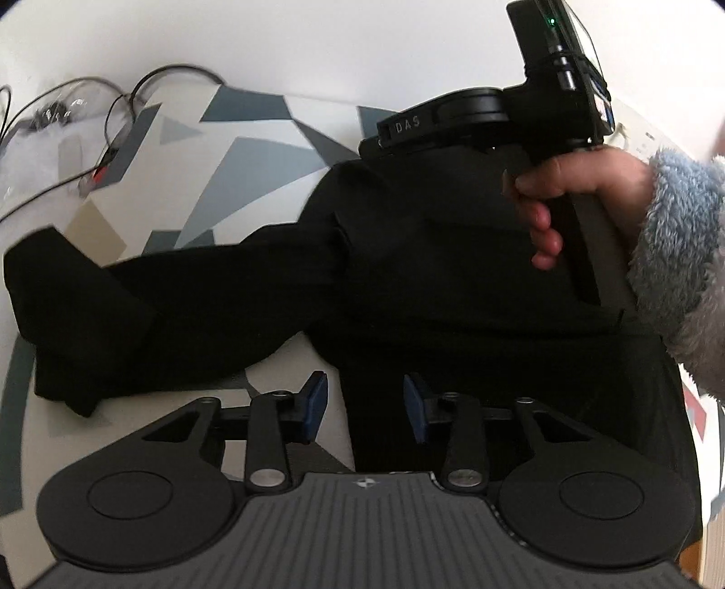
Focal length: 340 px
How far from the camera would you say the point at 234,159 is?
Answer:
290 mm.
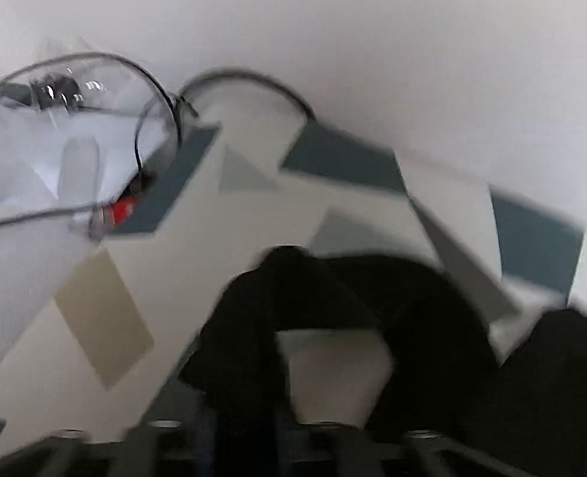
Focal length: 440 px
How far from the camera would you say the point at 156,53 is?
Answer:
406 mm.
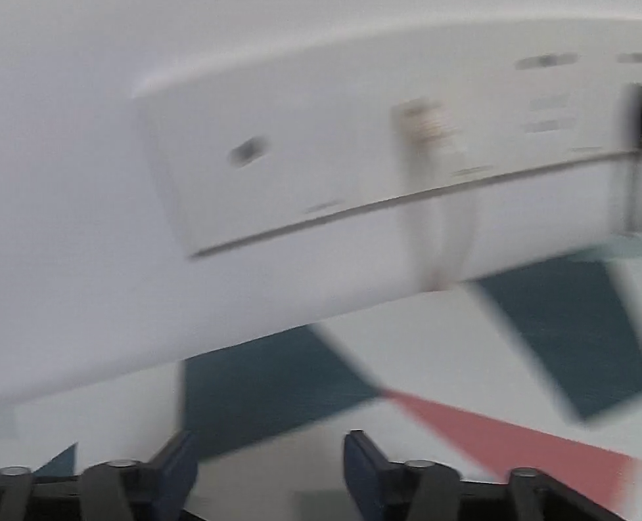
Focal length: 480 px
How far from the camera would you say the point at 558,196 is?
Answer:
318 mm.
